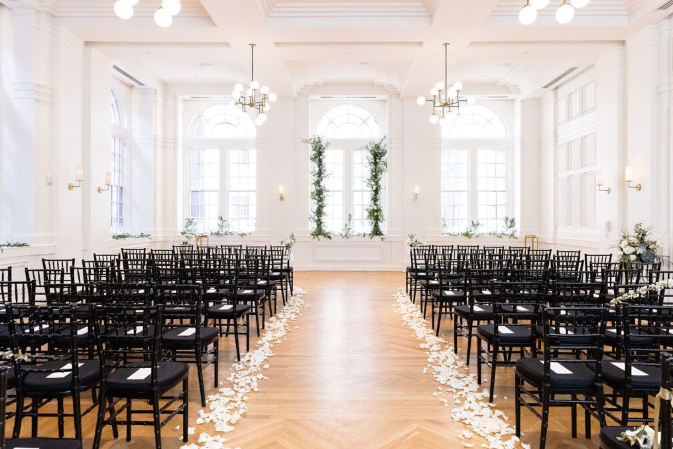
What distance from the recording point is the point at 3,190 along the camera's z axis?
728cm

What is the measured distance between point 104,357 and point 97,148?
24.8 ft

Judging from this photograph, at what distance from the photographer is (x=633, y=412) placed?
11.3 ft

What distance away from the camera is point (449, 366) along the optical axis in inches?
169

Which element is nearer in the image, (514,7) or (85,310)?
(85,310)

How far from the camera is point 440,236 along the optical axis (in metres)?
12.1

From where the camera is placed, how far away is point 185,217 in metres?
12.9

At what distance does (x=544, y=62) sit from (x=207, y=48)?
7702 millimetres

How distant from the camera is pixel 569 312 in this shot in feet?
14.1

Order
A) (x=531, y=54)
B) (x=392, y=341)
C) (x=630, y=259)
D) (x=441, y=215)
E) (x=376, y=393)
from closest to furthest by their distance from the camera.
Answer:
(x=376, y=393), (x=392, y=341), (x=630, y=259), (x=531, y=54), (x=441, y=215)

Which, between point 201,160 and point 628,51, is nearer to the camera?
point 628,51

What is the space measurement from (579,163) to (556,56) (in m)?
2.68

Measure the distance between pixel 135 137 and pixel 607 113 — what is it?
37.5 ft

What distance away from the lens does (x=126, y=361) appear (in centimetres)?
366

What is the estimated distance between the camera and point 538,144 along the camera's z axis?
12.4 metres

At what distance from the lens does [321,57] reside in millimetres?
8916

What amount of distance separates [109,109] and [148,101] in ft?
8.12

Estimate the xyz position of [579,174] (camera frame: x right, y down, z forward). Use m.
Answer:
(5.90, -1.23, 10.35)

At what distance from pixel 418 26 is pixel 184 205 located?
8.73m

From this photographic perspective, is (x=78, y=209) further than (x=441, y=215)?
No

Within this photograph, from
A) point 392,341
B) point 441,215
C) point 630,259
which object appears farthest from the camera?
point 441,215

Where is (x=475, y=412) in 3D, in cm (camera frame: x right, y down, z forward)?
(106, 143, 326)

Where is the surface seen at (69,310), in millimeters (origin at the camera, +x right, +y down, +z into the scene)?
(-1748, 561, 2791)
